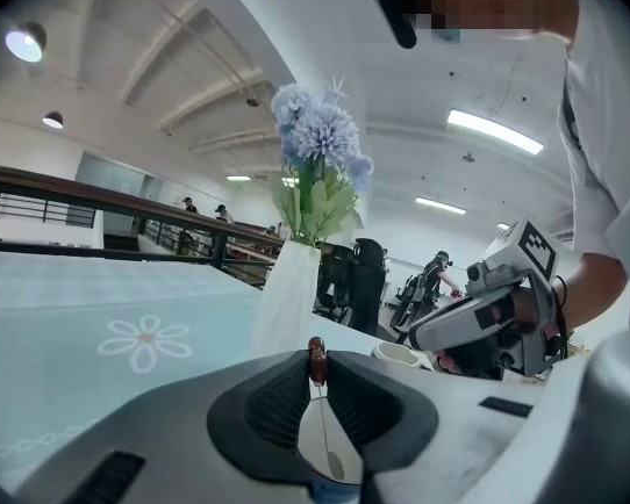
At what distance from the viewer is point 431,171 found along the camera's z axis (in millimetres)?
3407

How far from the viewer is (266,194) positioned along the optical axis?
5.603 metres

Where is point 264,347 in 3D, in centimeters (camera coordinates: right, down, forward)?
(-6.2, 11.6, 19.1)

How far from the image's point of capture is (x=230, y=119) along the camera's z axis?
3.489 metres

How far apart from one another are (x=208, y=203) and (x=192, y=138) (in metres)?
2.266

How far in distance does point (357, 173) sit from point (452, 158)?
13.758ft

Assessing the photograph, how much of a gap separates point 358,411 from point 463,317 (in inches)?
5.00

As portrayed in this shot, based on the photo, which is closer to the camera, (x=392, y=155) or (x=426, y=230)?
(x=392, y=155)

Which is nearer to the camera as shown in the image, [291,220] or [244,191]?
[291,220]

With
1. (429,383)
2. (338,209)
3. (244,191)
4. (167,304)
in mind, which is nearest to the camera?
(429,383)

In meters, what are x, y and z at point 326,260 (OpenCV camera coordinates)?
(0.164, 0.129, 2.604)

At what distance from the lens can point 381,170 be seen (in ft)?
13.366

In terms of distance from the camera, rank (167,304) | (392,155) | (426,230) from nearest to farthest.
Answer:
1. (167,304)
2. (392,155)
3. (426,230)

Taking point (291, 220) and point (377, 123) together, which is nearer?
point (291, 220)

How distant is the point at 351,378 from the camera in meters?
0.073

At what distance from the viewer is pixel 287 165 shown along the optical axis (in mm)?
183

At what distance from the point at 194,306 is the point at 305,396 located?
1.438 feet

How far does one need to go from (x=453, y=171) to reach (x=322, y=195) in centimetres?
455.9

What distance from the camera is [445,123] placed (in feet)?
7.192

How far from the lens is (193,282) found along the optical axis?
55.2 cm

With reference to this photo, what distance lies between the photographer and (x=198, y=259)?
95.6cm

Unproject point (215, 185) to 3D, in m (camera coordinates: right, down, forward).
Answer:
(-3.620, -2.485, 5.806)

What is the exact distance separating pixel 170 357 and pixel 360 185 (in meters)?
0.374
